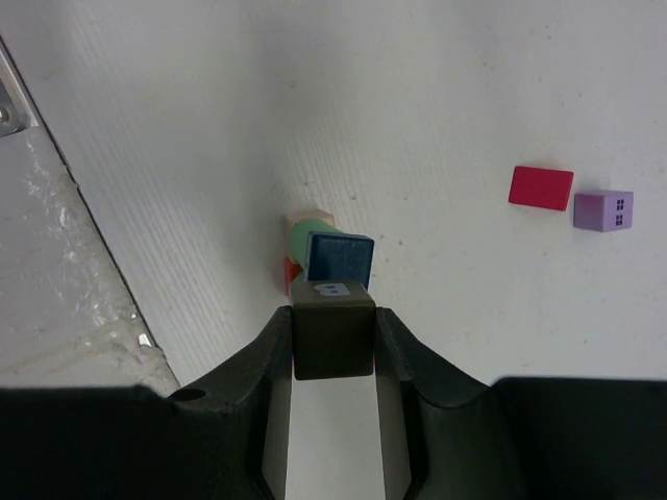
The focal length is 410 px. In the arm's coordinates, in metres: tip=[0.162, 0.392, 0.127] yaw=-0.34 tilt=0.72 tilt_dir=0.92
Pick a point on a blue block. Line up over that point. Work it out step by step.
Blue block: at (339, 255)
Going straight down, the gripper lands at: (337, 305)
Offset right in the picture ≈ 0.011 m
Offset up in the picture ≈ 0.011 m
Picture right, in the arm's axes = (cos(yaw), sin(yaw)) = (cos(-0.34), sin(-0.34)) = (0.943, -0.333)
Picture up, in the arm's axes = (-sin(yaw), cos(yaw)) = (0.333, 0.943)
Move = offset right × picture right + offset up × picture up = 0.011 × (0.943, -0.333) + 0.011 × (0.333, 0.943) = (0.014, 0.007) m
Target = tip + move = (0.162, 0.392) + (0.014, 0.007) = (0.176, 0.399) m
Length of the move = √(0.014² + 0.007²) = 0.016 m
Lined up already (within 0.02 m)? 0.016 < 0.02, so yes
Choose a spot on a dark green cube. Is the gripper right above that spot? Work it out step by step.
Dark green cube: at (331, 311)
Going straight down, the gripper lands at: (337, 305)
Offset right in the picture ≈ -0.005 m
Offset up in the picture ≈ 0.001 m
Picture right, in the arm's axes = (cos(yaw), sin(yaw)) = (cos(-0.34), sin(-0.34)) = (0.943, -0.333)
Picture up, in the arm's axes = (-sin(yaw), cos(yaw)) = (0.333, 0.943)
Move = offset right × picture right + offset up × picture up = -0.005 × (0.943, -0.333) + 0.001 × (0.333, 0.943) = (-0.004, 0.003) m
Target = tip + move = (0.162, 0.392) + (-0.004, 0.003) = (0.158, 0.395) m
Length of the move = √((-0.004)² + 0.003²) = 0.005 m
Lined up (within 0.02 m)? 0.005 < 0.02, so yes
